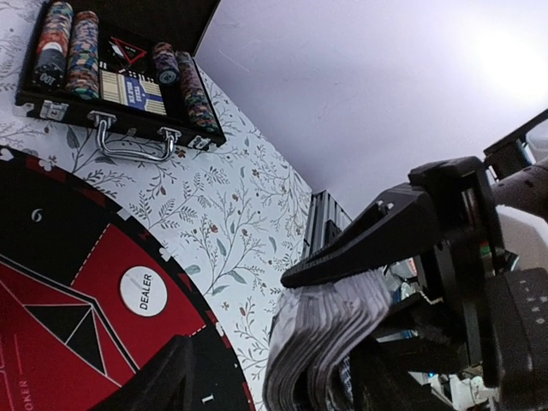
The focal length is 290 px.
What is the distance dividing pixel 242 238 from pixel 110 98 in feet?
0.813

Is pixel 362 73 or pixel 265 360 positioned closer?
pixel 265 360

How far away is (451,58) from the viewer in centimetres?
47.9

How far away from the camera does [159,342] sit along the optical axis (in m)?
0.224

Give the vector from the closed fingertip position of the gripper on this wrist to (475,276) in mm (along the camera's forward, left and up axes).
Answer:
(4, -84, 21)

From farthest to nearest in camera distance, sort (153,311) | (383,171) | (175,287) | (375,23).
(383,171), (375,23), (175,287), (153,311)

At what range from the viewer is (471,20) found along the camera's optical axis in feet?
1.379

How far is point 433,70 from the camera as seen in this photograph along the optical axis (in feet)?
1.659

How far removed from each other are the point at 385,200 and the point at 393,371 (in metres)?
0.092

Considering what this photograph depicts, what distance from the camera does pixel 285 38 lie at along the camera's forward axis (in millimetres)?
553

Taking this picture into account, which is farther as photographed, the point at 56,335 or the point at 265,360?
the point at 265,360

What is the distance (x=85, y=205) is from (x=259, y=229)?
0.842ft

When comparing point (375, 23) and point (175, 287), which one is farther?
point (375, 23)

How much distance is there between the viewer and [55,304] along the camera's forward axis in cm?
17.0

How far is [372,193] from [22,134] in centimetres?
70.1

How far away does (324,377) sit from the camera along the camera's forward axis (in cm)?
7.4

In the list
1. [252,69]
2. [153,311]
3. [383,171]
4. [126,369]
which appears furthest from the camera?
[383,171]

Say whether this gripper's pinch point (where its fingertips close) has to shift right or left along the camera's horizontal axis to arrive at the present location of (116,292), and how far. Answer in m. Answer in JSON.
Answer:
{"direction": "left", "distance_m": 0.133}

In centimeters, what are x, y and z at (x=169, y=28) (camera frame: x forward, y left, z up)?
(42.5, 17.8, 30.2)

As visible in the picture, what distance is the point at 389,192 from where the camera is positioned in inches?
5.75

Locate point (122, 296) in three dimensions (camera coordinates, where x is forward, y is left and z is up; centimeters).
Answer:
(22.0, 12.8, -8.1)

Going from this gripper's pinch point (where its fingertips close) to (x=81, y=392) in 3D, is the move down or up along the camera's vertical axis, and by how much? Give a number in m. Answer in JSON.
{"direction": "down", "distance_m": 0.087}

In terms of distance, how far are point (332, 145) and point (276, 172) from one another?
0.554ft

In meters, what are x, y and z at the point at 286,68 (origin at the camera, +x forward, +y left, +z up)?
(0.588, -0.033, 0.291)

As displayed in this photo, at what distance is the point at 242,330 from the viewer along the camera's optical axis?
0.306m

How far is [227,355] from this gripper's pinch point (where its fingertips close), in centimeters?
21.0

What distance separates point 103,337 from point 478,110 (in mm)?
751
